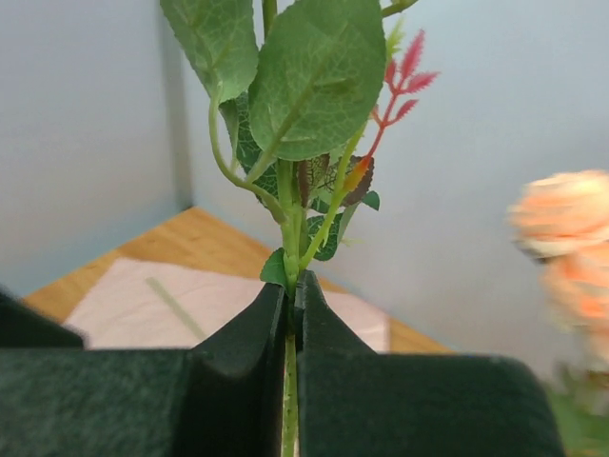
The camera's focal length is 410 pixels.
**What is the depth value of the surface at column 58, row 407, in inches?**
approx. 1.2 in

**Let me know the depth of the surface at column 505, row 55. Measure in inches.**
approx. 18.7 in

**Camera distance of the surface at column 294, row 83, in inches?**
approx. 3.9 in

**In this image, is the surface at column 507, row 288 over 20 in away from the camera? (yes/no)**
yes

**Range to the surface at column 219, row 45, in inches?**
approx. 3.8 in

